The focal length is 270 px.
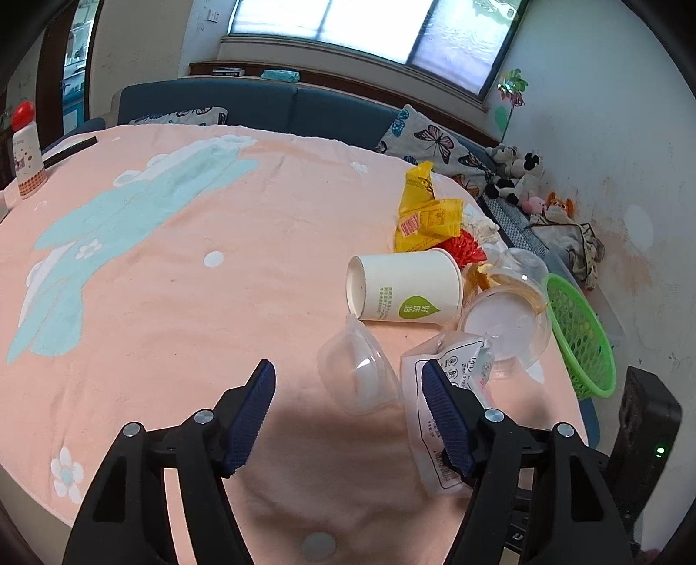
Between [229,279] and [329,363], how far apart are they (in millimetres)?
113

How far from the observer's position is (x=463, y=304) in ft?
0.74

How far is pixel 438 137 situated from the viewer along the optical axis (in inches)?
41.49

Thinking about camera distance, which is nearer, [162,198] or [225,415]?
[225,415]

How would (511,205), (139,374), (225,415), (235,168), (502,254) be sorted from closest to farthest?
1. (225,415)
2. (139,374)
3. (502,254)
4. (235,168)
5. (511,205)

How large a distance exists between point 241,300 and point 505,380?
26.6 centimetres

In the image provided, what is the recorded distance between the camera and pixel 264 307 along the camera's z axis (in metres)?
0.21

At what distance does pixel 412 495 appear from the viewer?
0.466 feet

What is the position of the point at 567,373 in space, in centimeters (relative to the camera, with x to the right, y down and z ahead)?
(31.3, 11.1, 27.2)

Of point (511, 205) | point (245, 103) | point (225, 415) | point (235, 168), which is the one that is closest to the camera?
point (225, 415)

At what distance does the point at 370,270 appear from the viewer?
0.660 feet

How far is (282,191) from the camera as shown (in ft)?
1.09

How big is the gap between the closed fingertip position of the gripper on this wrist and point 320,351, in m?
0.07

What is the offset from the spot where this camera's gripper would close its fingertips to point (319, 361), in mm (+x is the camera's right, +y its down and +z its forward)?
(-20, 14, 63)

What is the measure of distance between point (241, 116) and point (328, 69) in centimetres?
85.8

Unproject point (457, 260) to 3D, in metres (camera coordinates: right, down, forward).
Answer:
(0.126, -0.040, 0.286)

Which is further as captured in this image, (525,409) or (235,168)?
(235,168)

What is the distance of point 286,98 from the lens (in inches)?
38.46

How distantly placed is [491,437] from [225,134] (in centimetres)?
59.9

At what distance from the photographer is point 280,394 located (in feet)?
0.55

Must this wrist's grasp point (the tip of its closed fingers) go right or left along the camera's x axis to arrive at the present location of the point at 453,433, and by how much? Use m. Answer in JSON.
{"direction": "right", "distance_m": 0.037}

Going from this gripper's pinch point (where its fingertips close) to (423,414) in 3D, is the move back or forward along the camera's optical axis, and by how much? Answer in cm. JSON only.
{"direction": "forward", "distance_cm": 2.8}

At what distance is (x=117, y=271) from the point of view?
7.15 inches

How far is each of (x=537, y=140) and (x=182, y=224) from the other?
1.74 meters

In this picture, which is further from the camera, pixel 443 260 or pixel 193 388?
pixel 443 260

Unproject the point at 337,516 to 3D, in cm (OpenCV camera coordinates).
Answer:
(-0.6, 13.6, 12.3)

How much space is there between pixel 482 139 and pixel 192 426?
1.91 meters
